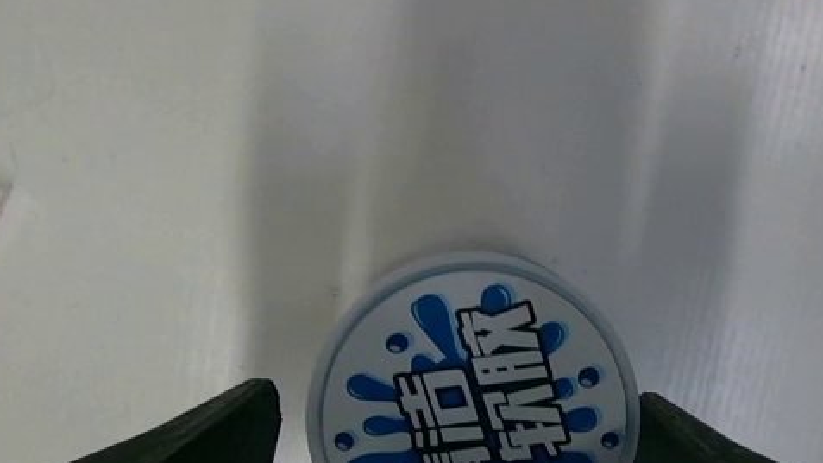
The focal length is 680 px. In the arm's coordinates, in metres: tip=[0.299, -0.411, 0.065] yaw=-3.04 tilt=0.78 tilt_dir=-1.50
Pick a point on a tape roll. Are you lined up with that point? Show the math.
Tape roll: at (471, 437)
Where the gripper would land if lowered straight down: (448, 403)
Error right in the image ≈ 0.005 m
Error up in the image ≈ -0.003 m
Image right, in the arm's axes = (cos(yaw), sin(yaw)) = (cos(-3.04), sin(-3.04)) = (-0.995, -0.101)
Image up, in the arm's axes = (-sin(yaw), cos(yaw)) = (0.101, -0.995)
Move = error right × image right + error up × image up = 0.005 × (-0.995, -0.101) + (-0.003) × (0.101, -0.995) = (-0.005, 0.002) m
Goal = tip + move = (0.299, -0.411) + (-0.005, 0.002) = (0.294, -0.409) m
Length of the move = √((-0.005)² + 0.002²) = 0.005 m
Lined up (within 0.02 m)? 0.005 < 0.02, so yes
